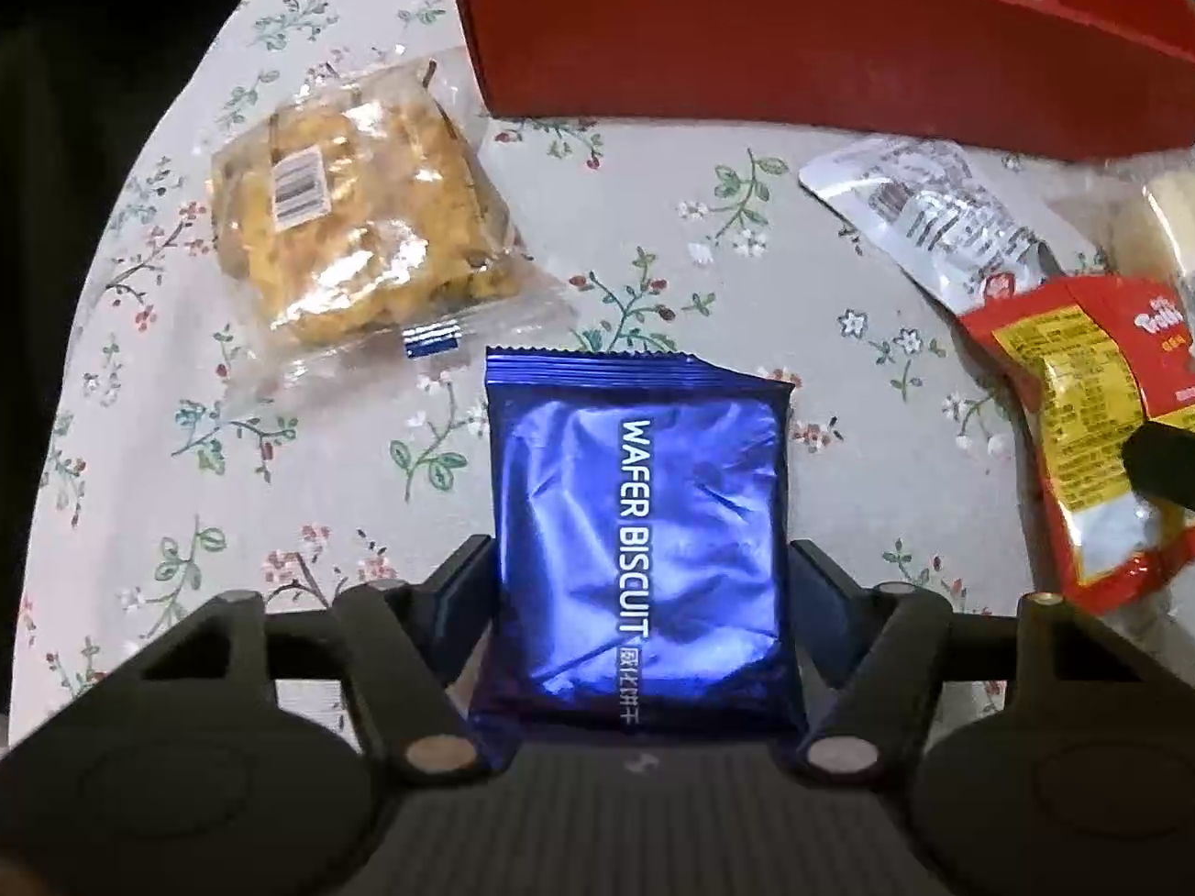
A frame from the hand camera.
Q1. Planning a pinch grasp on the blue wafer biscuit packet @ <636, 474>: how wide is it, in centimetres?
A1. Maybe 6.3 cm.

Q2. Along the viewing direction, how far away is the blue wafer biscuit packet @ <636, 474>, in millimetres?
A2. 151 mm or so.

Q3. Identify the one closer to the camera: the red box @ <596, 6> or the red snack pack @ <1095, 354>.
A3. Going with the red snack pack.

